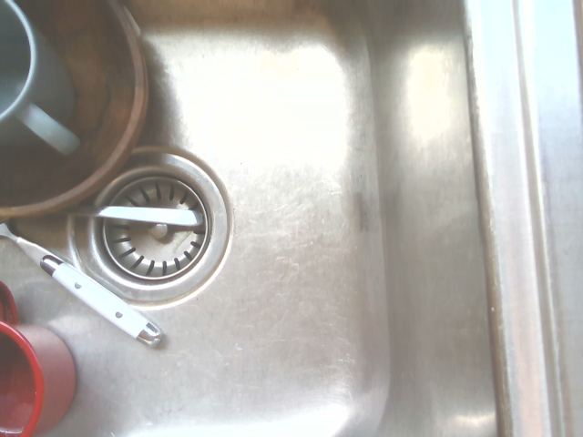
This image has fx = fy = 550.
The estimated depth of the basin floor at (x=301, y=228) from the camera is 16.0 in.
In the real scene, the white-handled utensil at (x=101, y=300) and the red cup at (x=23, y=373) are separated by 2.7 in, point to point.
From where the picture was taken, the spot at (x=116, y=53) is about 15.4 in away.
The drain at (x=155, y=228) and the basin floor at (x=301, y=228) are 4.2 in apart.
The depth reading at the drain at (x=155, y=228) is 16.0 in.
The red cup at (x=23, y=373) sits 14.9 in from the camera.
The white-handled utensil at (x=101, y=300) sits 15.4 in from the camera.
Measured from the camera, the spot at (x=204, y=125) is 16.1 in away.
